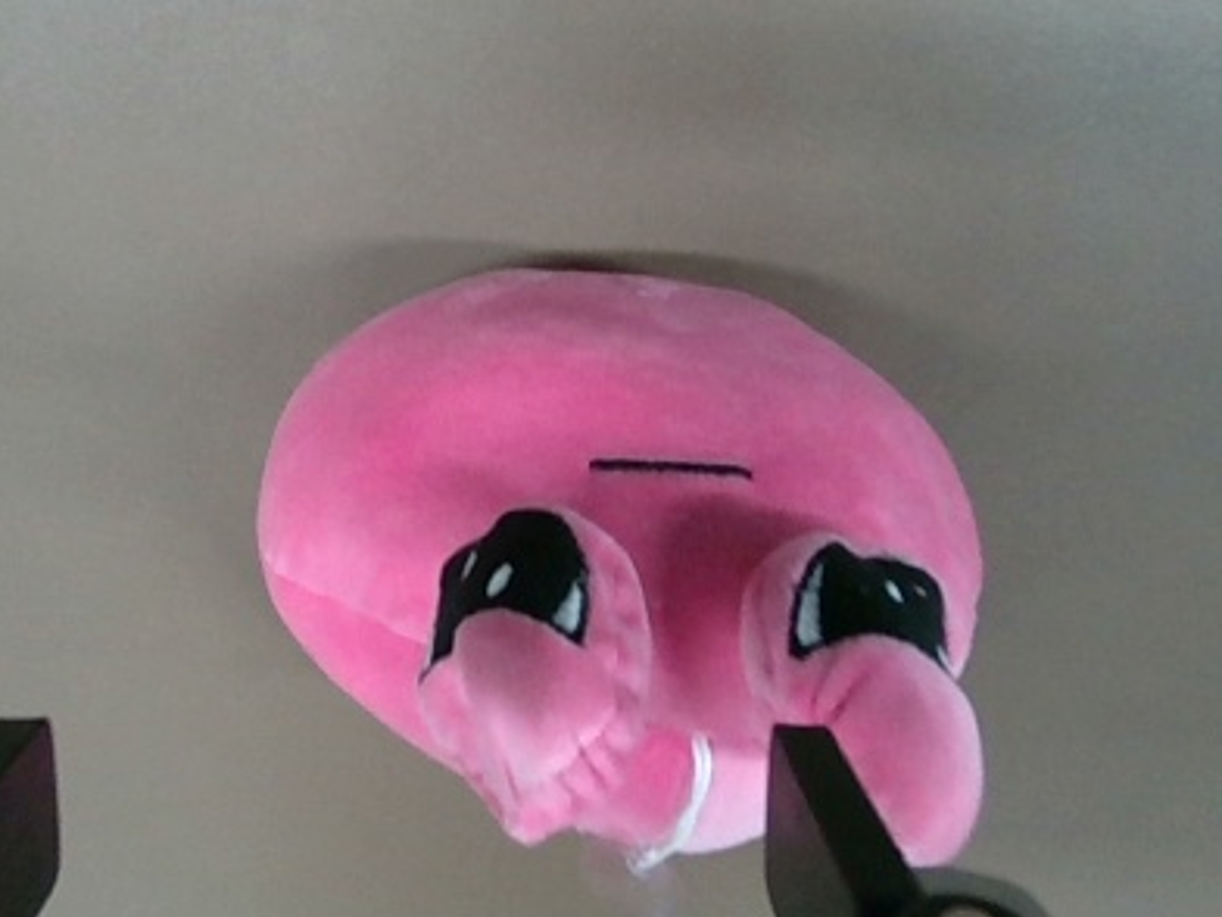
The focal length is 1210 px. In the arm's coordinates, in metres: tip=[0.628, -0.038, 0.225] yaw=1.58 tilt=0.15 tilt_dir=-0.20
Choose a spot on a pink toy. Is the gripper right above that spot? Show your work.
Pink toy: at (618, 525)
Going straight down, the gripper lands at: (446, 561)
Offset right in the picture: about 0.035 m
Offset up in the picture: about 0.000 m
Picture right, in the arm's axes = (cos(yaw), sin(yaw)) = (cos(1.58), sin(1.58)) = (-0.009, 1.000)
Picture up, in the arm's axes = (-sin(yaw), cos(yaw)) = (-1.000, -0.009)
Move = offset right * picture right + offset up * picture up = 0.035 * (-0.009, 1.000) + 0.000 * (-1.000, -0.009) = (0.000, 0.035) m
Target = tip + move = (0.628, -0.038) + (0.000, 0.035) = (0.628, -0.003) m
Length of the move = sqrt(0.000^2 + 0.035^2) = 0.035 m
Lined up (within 0.02 m)? 0.035 >= 0.02, so no
